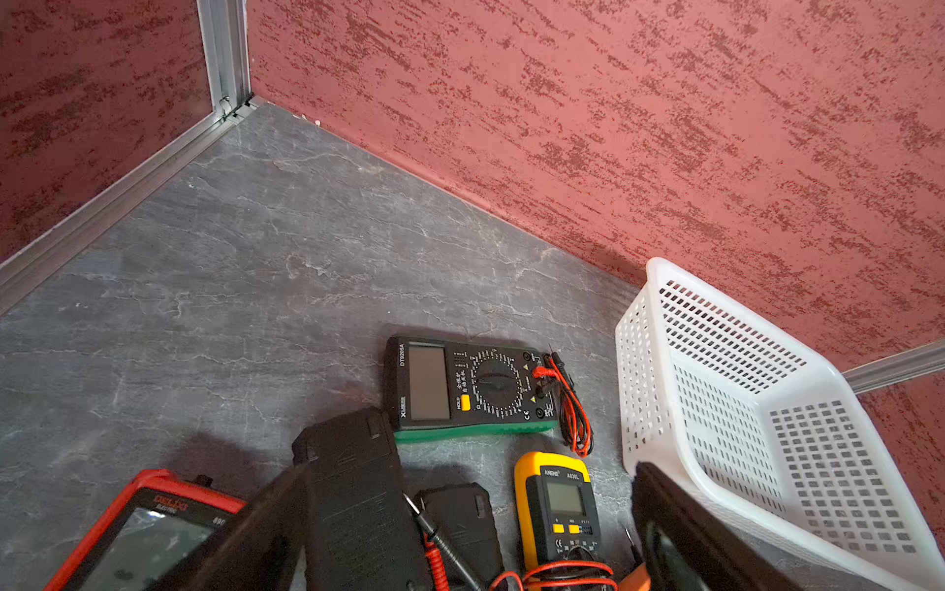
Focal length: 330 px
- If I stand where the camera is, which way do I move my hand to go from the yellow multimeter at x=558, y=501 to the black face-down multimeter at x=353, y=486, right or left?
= left
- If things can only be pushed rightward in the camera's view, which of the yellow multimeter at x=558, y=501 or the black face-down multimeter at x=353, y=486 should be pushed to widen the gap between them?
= the yellow multimeter
